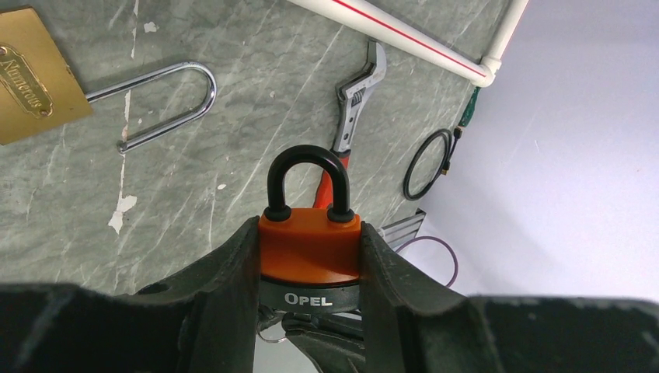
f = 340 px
| the padlock near <308, 236> width | 40 millimeters. |
| the black shackle camera depth | 125 millimeters. |
